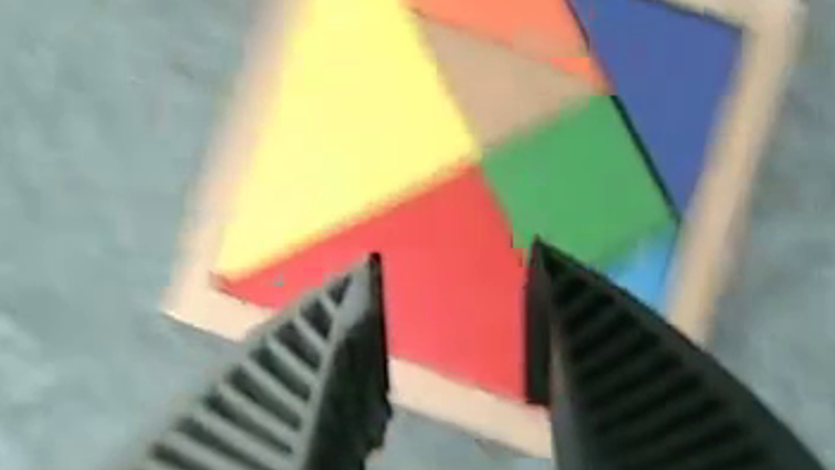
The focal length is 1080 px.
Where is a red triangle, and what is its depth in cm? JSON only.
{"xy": [447, 251], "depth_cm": 25.1}
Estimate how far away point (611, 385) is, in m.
0.103
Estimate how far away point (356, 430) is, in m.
0.111
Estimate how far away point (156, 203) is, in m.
0.264
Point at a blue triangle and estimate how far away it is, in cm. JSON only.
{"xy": [664, 56], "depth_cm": 25.3}
